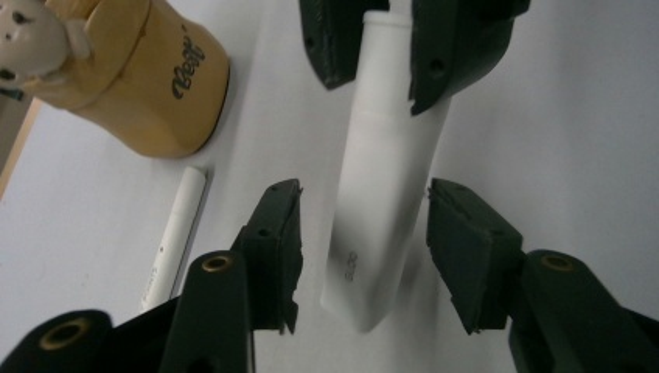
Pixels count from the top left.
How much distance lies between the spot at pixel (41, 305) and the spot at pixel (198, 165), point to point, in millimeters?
Looks like 159 millimeters.
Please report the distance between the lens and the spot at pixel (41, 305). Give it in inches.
9 inches or so.
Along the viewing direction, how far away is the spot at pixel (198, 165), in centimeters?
20 centimeters or so.
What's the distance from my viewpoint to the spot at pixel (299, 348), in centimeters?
Looks like 14 centimeters.
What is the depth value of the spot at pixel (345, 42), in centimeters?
Maybe 9 centimeters.
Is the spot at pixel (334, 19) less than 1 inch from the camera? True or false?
False
